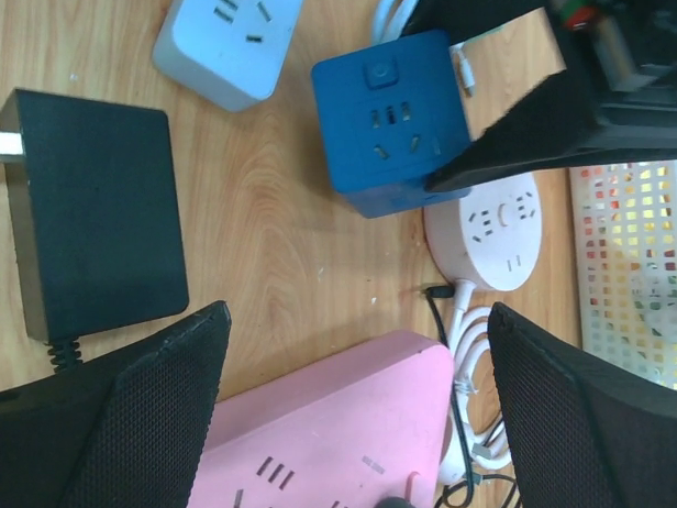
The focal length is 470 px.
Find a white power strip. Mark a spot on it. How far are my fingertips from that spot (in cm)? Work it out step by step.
Where the fingertips would meet: at (356, 313), depth ≈ 14.9 cm
White power strip: at (226, 33), depth ≈ 18.1 cm
Forward = object depth − fingertip depth = 18.1 − 14.9 = 3.2 cm
Right of the fingertips ≈ -5.2 cm
Down from the fingertips ≈ -10.3 cm
Straight-line distance = √(forward² + right² + down²) = √(3.2² + (-5.2)² + (-10.3)²) = 12.0 cm
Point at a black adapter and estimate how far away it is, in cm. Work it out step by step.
Pixel: (84, 152)
Opposite edges: (42, 92), (105, 330)
Size in pixels = √((105 − 42)² + (330 − 92)²) = 246 px
True size ≈ 7.2 cm
Distance = focal length × true size / size in pixels = 470 × 7.2 / 246 = 13.8 cm
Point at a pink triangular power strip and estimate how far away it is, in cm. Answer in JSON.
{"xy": [323, 441], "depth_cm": 19.0}
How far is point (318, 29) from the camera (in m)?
0.248
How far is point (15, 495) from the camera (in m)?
0.064
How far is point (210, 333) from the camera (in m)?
0.133
